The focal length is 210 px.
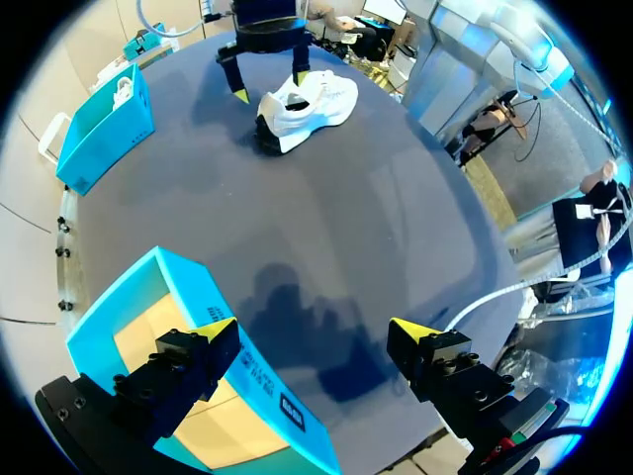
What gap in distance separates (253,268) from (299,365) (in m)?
0.176

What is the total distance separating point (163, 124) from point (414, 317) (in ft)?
2.435

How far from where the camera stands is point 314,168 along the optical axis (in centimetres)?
38.7

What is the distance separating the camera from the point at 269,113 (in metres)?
0.306

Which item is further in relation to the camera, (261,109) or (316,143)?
(316,143)

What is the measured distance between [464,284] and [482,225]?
0.182 metres

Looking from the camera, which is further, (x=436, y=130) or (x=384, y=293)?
(x=436, y=130)

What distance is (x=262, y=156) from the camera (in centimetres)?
38.1

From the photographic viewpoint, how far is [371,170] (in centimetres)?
40.3

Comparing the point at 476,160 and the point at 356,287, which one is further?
the point at 476,160

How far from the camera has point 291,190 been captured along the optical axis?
369 mm

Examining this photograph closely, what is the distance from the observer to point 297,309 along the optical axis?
320mm

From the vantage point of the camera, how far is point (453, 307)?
1.159 ft

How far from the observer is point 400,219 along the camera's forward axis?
38.4 cm

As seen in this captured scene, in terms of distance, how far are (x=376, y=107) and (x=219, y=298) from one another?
577mm

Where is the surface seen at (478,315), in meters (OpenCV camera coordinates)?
(0.382, 0.170, 0.356)

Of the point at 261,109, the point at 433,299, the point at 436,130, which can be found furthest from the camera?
the point at 436,130

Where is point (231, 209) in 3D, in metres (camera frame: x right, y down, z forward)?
(-0.146, -0.058, 0.347)

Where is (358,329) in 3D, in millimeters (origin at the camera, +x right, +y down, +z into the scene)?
(73, 145, 324)

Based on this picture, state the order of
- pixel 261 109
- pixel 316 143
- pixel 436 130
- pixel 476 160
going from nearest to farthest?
pixel 261 109 → pixel 316 143 → pixel 436 130 → pixel 476 160

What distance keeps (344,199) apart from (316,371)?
12.07 inches

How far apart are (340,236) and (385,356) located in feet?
0.759

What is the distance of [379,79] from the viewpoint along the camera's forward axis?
167.4cm
